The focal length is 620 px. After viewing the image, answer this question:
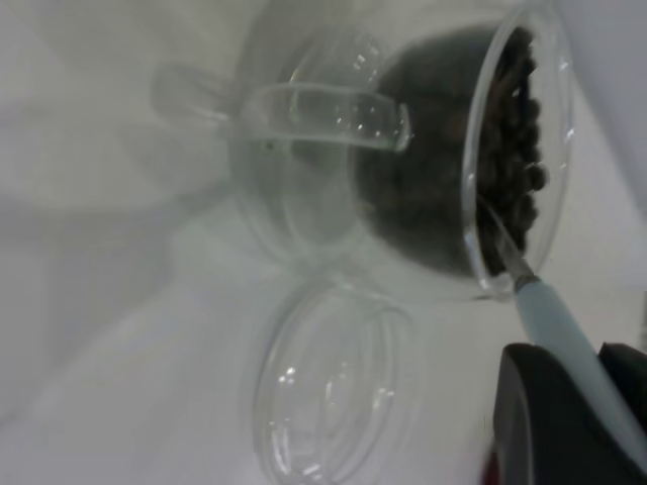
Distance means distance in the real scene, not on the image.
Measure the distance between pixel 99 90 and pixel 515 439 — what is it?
0.432 feet

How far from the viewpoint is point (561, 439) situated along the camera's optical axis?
0.090 meters

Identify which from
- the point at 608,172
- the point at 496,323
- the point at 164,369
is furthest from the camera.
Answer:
the point at 608,172

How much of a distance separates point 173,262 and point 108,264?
0.074ft

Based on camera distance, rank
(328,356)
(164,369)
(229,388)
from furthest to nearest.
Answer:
1. (328,356)
2. (229,388)
3. (164,369)

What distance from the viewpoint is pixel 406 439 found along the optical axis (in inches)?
13.24

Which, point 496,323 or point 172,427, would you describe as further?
point 496,323

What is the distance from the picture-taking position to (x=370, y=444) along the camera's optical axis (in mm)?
305

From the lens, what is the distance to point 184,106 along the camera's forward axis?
0.188m

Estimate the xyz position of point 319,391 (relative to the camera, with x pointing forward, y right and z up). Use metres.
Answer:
(0.264, -0.004, -0.061)

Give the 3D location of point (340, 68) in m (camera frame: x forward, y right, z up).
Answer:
(0.250, 0.004, 0.073)

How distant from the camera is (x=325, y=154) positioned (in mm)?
246

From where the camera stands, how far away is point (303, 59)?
23.2 centimetres

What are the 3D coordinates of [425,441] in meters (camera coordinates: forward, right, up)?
(0.354, 0.054, -0.109)

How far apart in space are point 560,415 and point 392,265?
0.671 ft

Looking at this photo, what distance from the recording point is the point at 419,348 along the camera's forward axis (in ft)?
1.097

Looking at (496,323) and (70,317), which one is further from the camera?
(496,323)

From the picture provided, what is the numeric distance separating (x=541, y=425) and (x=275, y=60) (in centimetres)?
16.5

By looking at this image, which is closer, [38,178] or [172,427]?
[38,178]

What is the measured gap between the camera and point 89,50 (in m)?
0.161

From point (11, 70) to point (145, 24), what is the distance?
43 mm

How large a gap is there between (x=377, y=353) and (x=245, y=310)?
0.099 m

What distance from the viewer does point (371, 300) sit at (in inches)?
11.35
